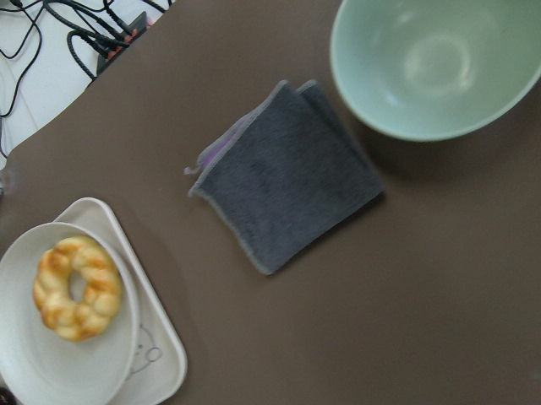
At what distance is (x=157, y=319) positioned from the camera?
0.39 m

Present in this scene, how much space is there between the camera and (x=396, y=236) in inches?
12.12

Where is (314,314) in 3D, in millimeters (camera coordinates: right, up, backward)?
(37, -96, -331)

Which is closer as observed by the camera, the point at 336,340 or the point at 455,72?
the point at 455,72

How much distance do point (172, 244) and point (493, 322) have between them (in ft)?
0.92

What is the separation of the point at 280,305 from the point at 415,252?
0.12m

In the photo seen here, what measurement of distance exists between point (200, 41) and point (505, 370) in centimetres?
37.4

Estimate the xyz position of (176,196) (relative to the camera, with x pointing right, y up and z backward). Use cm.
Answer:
(-9.3, 0.5, -38.2)

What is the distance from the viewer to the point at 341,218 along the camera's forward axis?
0.31 metres

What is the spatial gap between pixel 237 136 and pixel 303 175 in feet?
0.24

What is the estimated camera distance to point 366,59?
0.29 metres

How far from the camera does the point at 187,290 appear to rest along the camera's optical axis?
1.231ft

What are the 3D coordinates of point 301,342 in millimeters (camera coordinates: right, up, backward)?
(25, -122, -335)

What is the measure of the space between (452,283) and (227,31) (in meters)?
0.29

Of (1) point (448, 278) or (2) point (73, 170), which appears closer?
(1) point (448, 278)

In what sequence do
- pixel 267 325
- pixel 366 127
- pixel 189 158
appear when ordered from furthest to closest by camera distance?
pixel 189 158, pixel 267 325, pixel 366 127

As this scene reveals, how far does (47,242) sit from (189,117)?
224mm

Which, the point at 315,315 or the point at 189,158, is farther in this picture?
the point at 189,158

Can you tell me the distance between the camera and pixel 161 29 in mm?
389

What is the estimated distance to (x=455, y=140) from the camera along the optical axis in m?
0.29

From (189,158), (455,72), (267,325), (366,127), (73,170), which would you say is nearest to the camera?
(455,72)

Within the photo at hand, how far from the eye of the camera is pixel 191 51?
0.38 meters

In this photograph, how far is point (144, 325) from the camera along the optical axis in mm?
393
